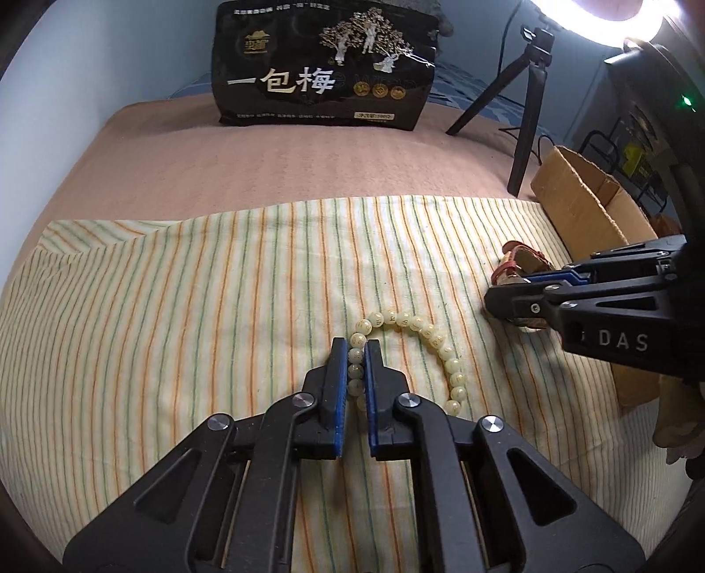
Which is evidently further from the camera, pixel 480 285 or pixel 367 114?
pixel 367 114

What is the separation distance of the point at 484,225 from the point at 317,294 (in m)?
0.139

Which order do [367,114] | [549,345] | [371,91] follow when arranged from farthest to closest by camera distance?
[367,114], [371,91], [549,345]

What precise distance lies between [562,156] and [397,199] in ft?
0.578

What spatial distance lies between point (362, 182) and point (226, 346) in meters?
0.151

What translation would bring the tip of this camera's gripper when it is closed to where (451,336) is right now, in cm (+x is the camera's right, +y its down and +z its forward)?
(5.1, -0.5, 0.2)

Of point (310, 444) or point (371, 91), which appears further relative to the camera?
point (371, 91)

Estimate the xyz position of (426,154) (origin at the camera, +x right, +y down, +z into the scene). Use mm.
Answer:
(74, -124, 247)

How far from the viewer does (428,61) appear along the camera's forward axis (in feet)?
0.697

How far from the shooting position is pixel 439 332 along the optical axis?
0.430 feet

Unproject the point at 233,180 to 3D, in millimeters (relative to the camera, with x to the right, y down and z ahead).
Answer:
(-91, -74, 182)

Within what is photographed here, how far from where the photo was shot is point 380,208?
17.9 centimetres

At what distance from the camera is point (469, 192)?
0.708 feet

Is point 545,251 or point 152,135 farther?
point 152,135

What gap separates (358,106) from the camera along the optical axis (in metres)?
0.245

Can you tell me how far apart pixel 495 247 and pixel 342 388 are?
15.1 cm

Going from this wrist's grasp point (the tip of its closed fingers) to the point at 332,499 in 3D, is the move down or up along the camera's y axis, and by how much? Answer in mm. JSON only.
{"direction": "down", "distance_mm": 54}

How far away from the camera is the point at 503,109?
1.817ft

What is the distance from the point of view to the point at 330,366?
3.83 inches

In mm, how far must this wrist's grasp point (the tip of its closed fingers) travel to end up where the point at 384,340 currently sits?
16

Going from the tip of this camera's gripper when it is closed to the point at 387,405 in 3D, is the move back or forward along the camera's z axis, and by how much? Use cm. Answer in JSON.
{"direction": "back", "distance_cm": 5.2}

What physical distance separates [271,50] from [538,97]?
27.3cm

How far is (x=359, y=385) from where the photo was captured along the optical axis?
0.367ft

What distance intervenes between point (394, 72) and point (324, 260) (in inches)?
8.77

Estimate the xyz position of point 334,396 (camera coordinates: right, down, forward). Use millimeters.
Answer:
(-6, 38, 81)

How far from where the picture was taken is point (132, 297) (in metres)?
0.113

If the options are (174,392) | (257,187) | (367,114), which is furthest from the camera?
(367,114)
